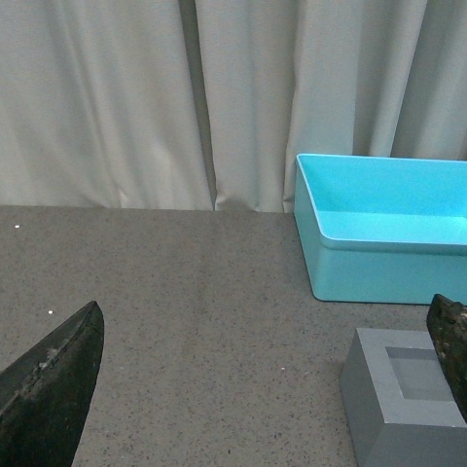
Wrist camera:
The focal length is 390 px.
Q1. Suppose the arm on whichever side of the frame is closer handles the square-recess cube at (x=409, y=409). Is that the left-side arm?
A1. No

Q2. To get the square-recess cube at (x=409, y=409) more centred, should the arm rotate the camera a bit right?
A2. Yes

